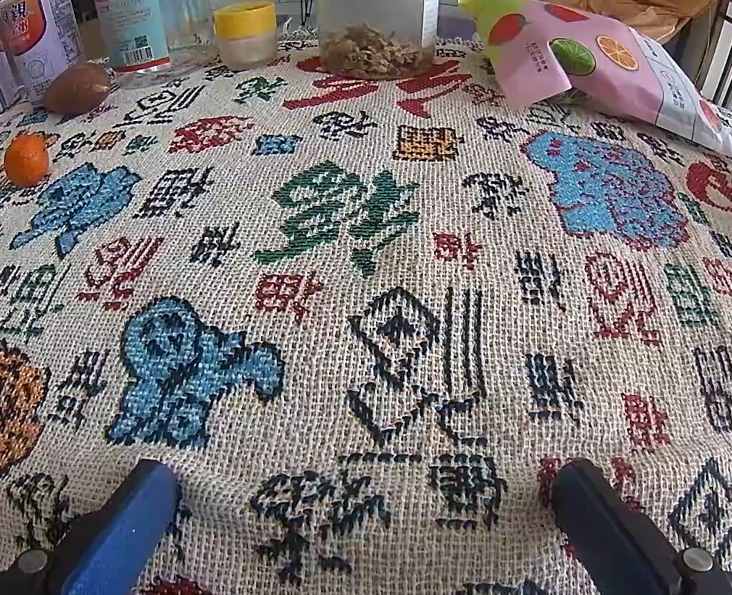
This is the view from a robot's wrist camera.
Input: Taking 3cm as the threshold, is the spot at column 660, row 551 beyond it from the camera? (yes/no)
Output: yes
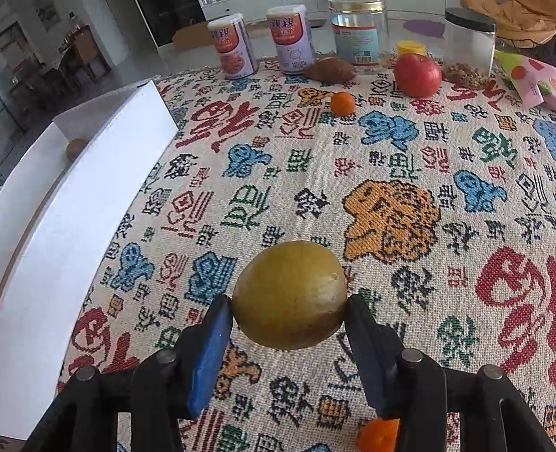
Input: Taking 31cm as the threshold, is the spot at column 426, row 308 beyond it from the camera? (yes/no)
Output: no
